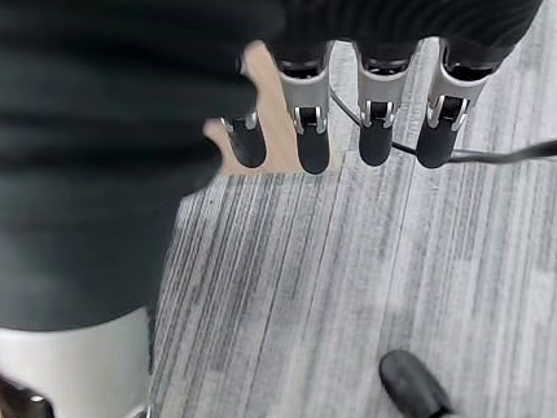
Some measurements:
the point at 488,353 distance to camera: 57.1 cm
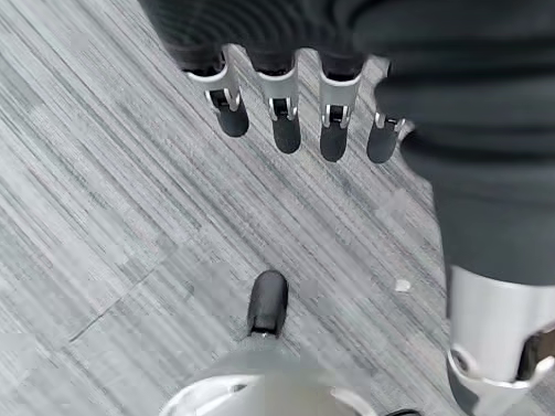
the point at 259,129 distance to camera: 68.2 cm
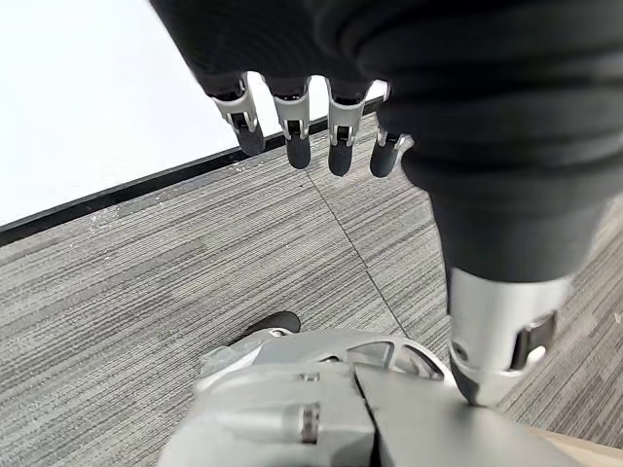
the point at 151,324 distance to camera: 53.0 cm
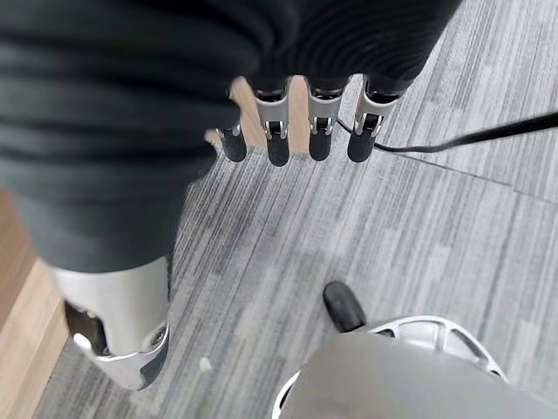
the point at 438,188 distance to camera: 64.8 cm
